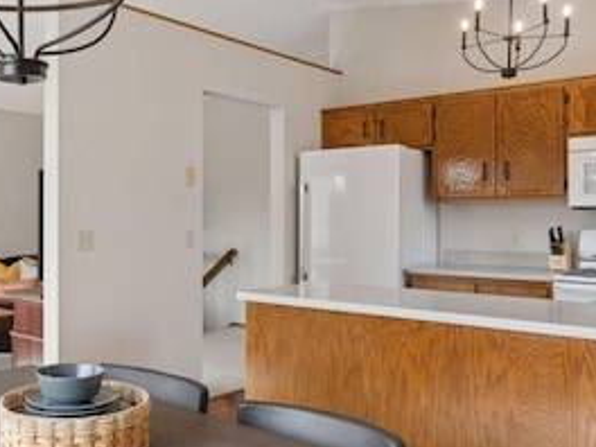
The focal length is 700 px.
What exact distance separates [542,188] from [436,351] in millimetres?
2581

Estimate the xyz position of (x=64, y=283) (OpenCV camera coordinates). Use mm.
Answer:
(-1118, 286, 3203)

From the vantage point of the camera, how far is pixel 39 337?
373cm

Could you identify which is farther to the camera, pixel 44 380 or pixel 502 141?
pixel 502 141

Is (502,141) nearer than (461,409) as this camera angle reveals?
No

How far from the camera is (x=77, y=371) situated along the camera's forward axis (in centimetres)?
154

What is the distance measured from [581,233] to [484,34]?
4.93ft

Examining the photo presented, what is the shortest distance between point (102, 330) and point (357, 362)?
139 centimetres

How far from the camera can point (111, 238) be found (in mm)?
3470

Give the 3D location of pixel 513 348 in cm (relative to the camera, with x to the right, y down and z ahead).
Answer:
(67, 40, 238)

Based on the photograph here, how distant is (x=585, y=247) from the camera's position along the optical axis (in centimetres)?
483

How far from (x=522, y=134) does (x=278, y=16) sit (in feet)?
6.59

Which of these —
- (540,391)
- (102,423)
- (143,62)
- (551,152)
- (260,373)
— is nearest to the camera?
(102,423)

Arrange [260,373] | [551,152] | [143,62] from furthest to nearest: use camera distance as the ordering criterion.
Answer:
1. [551,152]
2. [143,62]
3. [260,373]

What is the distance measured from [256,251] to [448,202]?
298 centimetres

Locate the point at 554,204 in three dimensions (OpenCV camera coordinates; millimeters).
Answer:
(1669, -127, 5043)

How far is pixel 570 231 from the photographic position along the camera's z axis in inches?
196

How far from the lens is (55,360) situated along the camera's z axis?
10.5ft

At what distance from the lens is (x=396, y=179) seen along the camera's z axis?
4.82 meters

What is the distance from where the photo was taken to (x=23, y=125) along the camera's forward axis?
7.20 m

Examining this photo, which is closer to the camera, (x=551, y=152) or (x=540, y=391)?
(x=540, y=391)

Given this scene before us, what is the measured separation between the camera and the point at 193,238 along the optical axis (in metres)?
4.04

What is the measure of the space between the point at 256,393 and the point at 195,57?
80.1 inches
